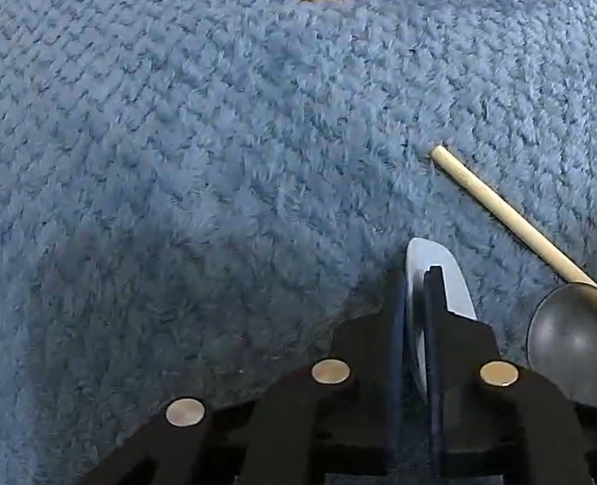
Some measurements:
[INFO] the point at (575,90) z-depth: 7.0 inches
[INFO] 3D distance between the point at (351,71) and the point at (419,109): 1.3 inches
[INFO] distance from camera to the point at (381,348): 3.4 inches
